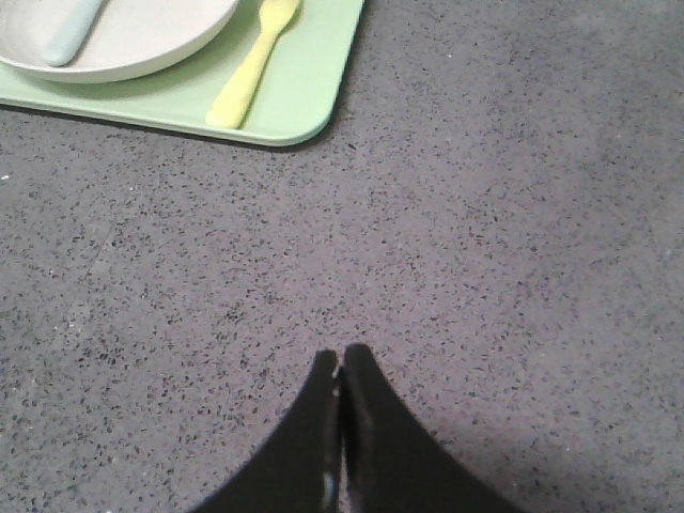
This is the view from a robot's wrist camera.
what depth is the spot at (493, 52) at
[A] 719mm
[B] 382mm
B
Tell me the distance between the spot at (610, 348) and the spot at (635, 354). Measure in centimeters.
1.2cm
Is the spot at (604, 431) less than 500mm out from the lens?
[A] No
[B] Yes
B
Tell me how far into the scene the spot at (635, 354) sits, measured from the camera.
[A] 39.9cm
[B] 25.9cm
B
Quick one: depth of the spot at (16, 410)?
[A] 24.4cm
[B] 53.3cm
A
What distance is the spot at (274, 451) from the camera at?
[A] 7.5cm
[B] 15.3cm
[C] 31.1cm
A
